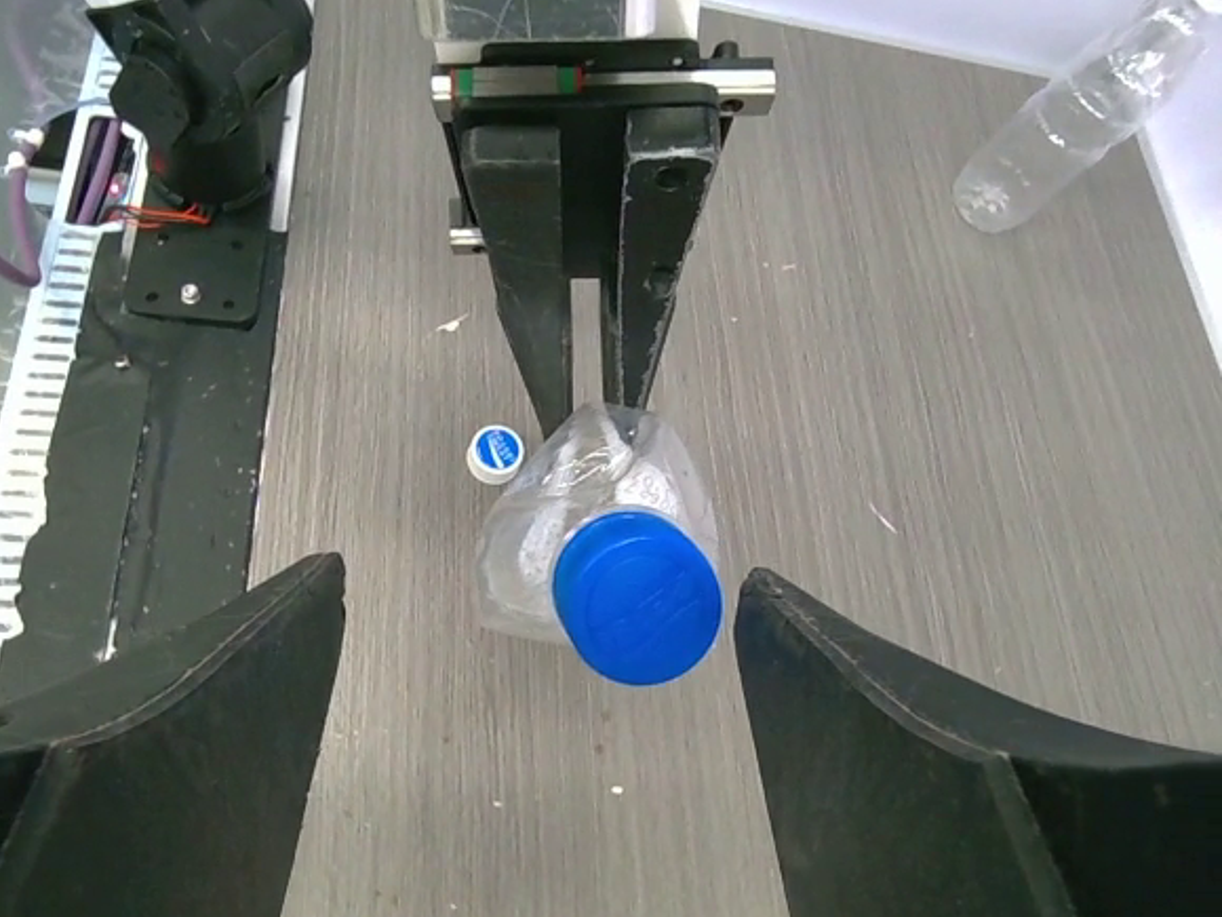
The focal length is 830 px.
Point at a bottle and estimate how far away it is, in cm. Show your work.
Pixel: (1088, 110)
Edges: (1073, 74), (1125, 137)
Span in pixels = √((1125 - 1073)² + (137 - 74)²) = 82 px
True span ≈ 5.4 cm
Distance = focal length · true span / span in pixels = 830 · 5.4 / 82 = 54.7 cm
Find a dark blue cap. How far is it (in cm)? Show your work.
Pixel: (635, 584)
Edges: (574, 535), (698, 659)
Span in pixels = √((698 - 574)² + (659 - 535)²) = 175 px
True span ≈ 3.3 cm
Distance = focal length · true span / span in pixels = 830 · 3.3 / 175 = 15.7 cm
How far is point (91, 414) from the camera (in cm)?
42.6
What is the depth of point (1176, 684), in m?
0.520
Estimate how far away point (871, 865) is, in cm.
8.6
